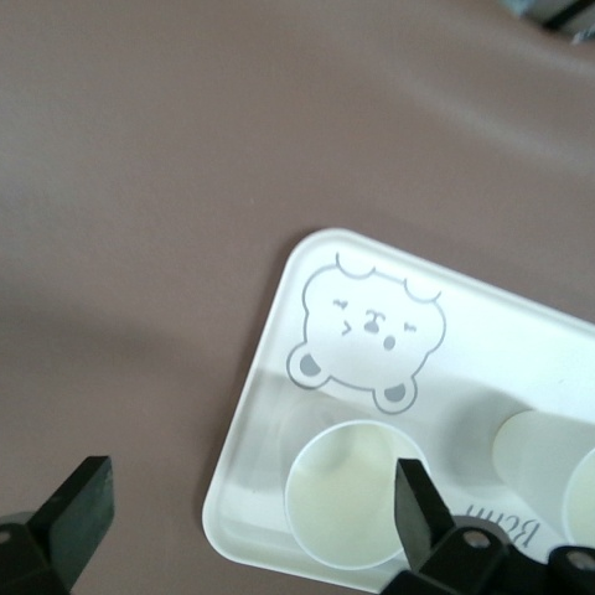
In the camera's view, which way, right or left, should the cup at x=345, y=453 be pushed to move it toward the gripper? left
Someone sees this photo directly on a screen. Which half, left or right, should they look at to find the part of the tray at x=438, y=352? right
